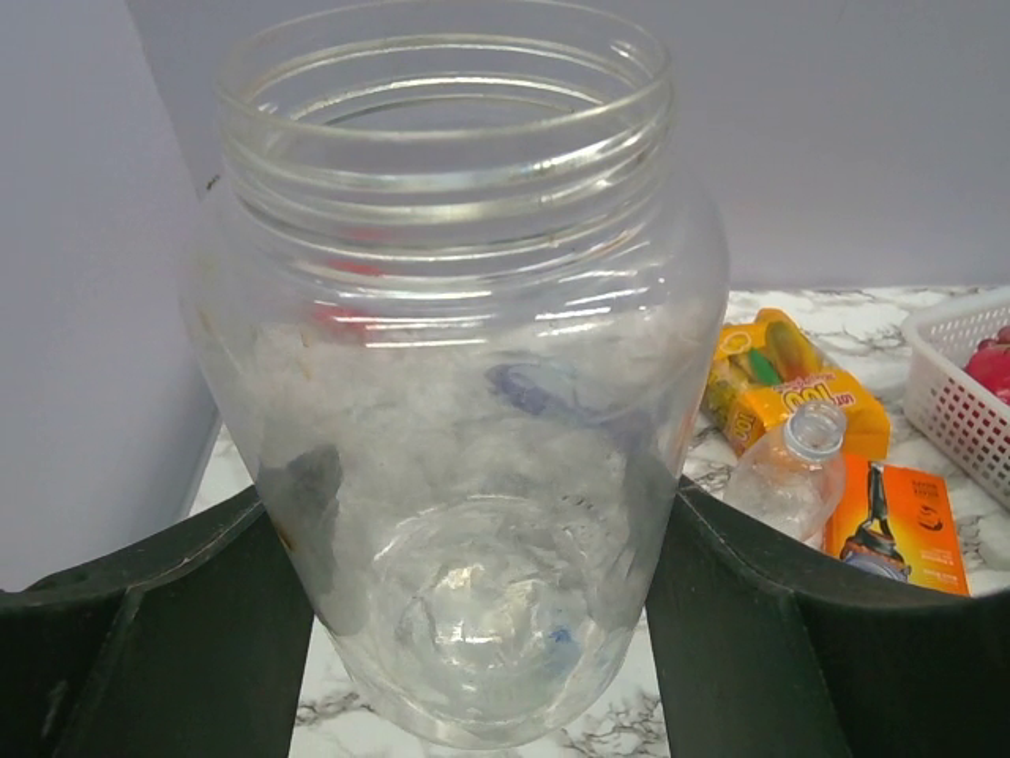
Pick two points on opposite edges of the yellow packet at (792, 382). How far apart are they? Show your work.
Actual size ≈ 14.0 cm
Opposite edges: (707, 379), (861, 385)
Size in pixels = √((861 − 707)² + (385 − 379)²) = 154 px
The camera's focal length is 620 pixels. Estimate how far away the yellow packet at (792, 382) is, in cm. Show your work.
Depth = focal length × actual size ÷ size in pixels = 620 × 14.0 ÷ 154 = 56.4 cm
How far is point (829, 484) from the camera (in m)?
0.37
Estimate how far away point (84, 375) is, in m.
0.46
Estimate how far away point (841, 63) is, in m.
0.60
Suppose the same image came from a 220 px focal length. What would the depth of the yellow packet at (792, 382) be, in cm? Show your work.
Depth = focal length × actual size ÷ size in pixels = 220 × 14.0 ÷ 154 = 20.0 cm
